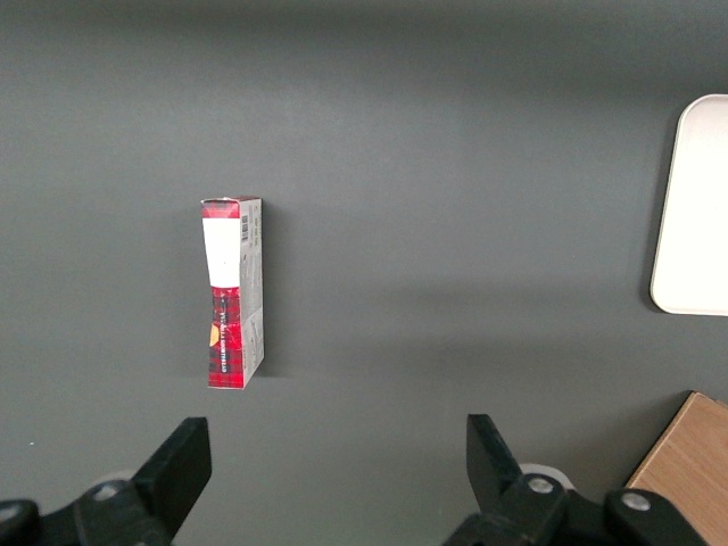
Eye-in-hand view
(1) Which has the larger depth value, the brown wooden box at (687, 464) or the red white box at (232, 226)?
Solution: brown wooden box
